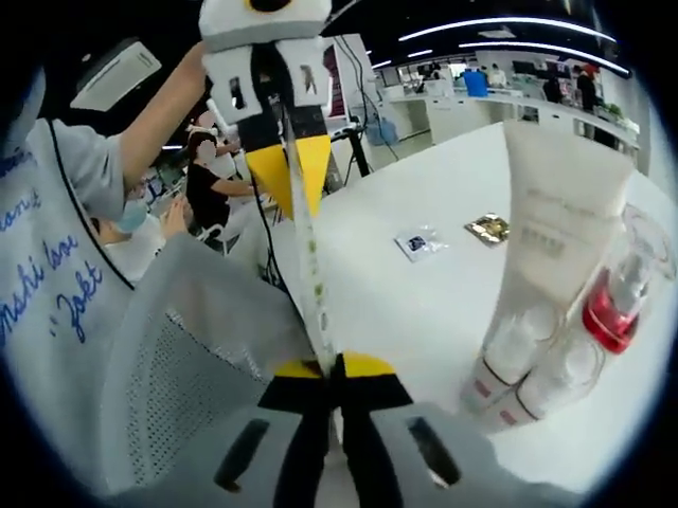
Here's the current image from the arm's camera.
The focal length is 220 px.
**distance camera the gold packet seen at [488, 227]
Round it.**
10 in

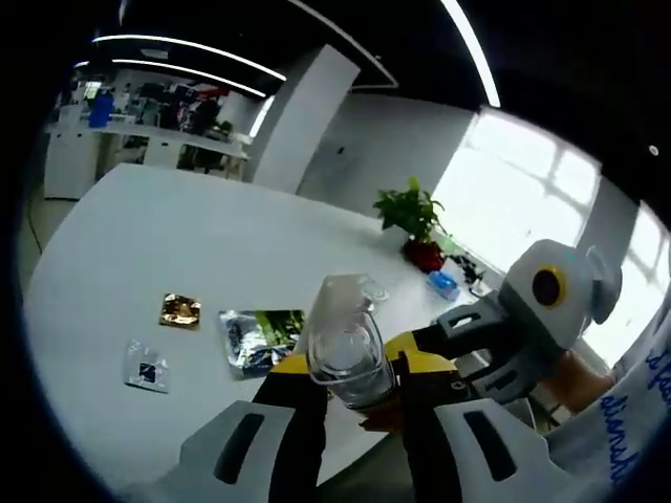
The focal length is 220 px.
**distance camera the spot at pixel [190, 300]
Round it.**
11 in

